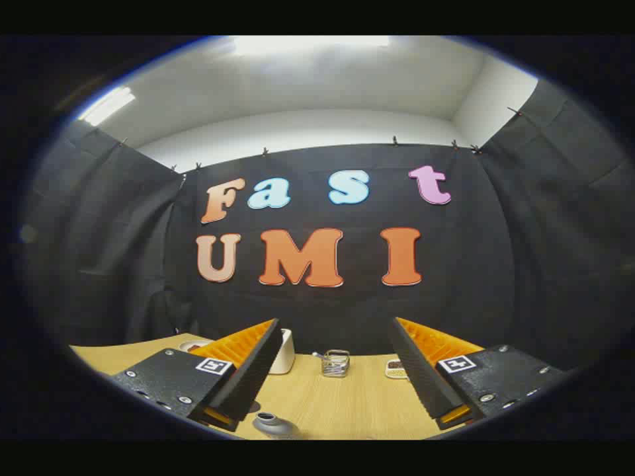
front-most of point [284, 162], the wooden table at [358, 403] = wooden table at [358, 403]
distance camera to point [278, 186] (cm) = 110
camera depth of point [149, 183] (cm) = 101
